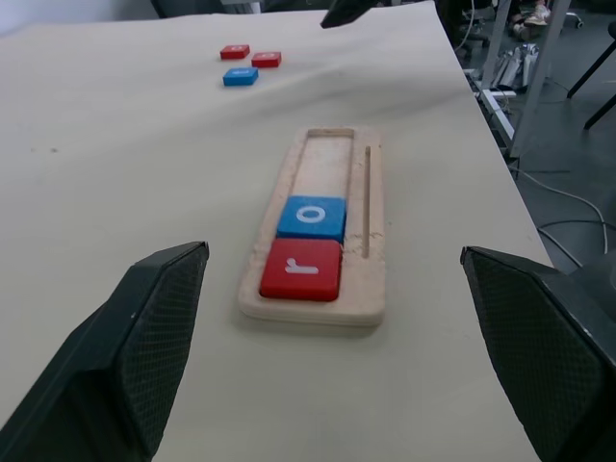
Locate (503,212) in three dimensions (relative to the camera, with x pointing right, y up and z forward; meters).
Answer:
(0.110, 0.012, 0.212)

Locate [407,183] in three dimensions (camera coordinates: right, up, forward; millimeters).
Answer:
(63, 32, 241)

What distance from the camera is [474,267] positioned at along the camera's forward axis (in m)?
0.094

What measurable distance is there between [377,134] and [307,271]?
147 millimetres

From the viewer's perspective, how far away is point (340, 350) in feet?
0.510

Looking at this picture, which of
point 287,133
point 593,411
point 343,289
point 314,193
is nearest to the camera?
point 593,411

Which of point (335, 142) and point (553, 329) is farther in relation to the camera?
point (335, 142)

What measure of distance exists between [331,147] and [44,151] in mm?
247

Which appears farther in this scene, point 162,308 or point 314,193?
point 314,193

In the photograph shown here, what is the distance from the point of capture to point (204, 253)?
0.100 m

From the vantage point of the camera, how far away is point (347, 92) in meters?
0.355

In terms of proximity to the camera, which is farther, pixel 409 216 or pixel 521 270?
pixel 409 216

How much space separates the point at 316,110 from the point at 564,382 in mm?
301

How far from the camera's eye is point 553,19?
1156mm

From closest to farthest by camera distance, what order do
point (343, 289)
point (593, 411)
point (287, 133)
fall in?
point (593, 411) < point (343, 289) < point (287, 133)

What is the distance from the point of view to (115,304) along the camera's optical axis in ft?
0.208

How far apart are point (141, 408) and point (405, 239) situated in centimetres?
16.1

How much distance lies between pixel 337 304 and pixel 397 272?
0.047 m

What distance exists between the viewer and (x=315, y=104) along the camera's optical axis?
340mm

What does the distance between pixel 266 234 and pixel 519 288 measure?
0.425ft

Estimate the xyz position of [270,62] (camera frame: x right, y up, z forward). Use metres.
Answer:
(-0.041, 0.191, 0.419)

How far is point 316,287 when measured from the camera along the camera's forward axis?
0.498 ft

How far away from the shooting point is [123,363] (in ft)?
0.197
